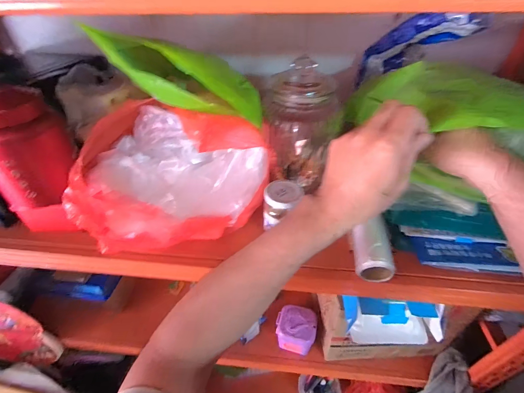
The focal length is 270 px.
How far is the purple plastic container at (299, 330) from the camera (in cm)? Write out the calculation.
Edges: (297, 305), (297, 354)
Actual size ≈ 11.2 cm
Apparent size = 354 - 305 = 49 px
Distance = focal length · actual size / apparent size = 270 · 11.2 / 49 = 61.7 cm
